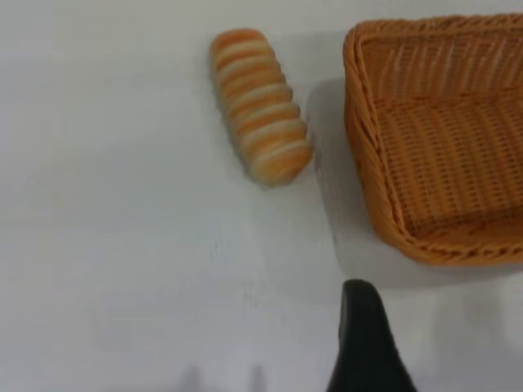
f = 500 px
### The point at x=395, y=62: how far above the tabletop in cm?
~5 centimeters

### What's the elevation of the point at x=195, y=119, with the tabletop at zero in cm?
~0 centimeters

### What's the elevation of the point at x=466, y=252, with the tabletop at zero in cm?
~9 centimeters

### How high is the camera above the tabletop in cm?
~40 centimeters

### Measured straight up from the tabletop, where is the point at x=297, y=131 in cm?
~4 centimeters

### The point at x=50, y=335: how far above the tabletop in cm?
~0 centimeters

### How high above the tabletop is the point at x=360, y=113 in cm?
~9 centimeters

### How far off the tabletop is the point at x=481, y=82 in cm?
~3 centimeters

